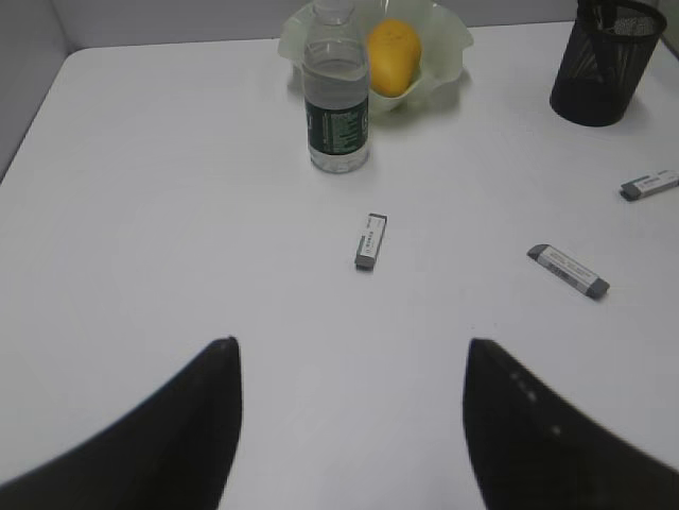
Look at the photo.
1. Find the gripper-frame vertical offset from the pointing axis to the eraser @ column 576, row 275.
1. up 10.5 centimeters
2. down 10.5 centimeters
2
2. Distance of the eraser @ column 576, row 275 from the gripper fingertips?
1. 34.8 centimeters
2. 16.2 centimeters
1
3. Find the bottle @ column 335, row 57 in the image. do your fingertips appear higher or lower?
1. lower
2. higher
1
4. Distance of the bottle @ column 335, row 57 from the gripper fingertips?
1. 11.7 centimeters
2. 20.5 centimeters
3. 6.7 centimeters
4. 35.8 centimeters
4
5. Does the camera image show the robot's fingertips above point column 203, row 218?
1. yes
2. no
2
